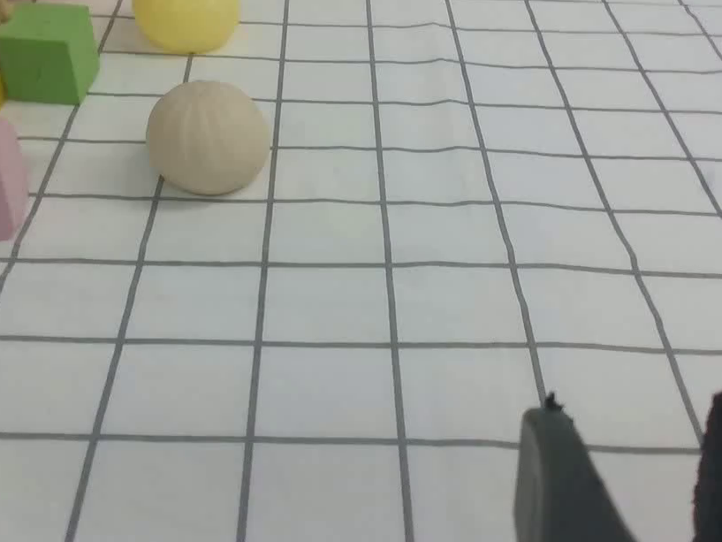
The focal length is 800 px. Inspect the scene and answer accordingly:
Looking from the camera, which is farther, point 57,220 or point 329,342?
point 57,220

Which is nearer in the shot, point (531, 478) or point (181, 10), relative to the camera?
point (531, 478)

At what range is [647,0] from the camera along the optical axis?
1.635 feet

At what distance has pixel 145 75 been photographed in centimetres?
40.6

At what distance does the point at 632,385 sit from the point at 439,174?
0.421 ft

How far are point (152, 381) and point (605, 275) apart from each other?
17.5 centimetres

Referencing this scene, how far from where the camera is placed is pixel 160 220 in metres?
0.325

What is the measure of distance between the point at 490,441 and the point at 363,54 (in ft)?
0.819

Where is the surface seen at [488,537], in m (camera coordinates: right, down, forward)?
(0.036, 0.076, 0.231)

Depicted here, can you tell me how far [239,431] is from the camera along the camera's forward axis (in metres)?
0.252

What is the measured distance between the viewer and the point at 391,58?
0.431m

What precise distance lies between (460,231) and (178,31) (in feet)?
0.623

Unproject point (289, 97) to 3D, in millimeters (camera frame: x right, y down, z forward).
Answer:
(-36, -86, 398)

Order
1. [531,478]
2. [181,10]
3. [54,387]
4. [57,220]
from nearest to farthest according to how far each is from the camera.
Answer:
[531,478] < [54,387] < [57,220] < [181,10]

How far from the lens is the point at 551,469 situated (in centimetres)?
9.3

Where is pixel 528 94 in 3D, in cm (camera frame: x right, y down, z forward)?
(8.4, -9.0, 41.2)

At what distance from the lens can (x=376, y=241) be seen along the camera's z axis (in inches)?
12.68

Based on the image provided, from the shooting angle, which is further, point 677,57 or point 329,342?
point 677,57

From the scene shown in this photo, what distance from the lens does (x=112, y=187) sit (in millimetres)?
339

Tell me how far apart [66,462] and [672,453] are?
187 millimetres

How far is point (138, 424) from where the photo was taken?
0.252 meters

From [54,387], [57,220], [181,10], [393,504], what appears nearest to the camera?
[393,504]

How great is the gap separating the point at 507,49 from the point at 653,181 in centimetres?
12.5
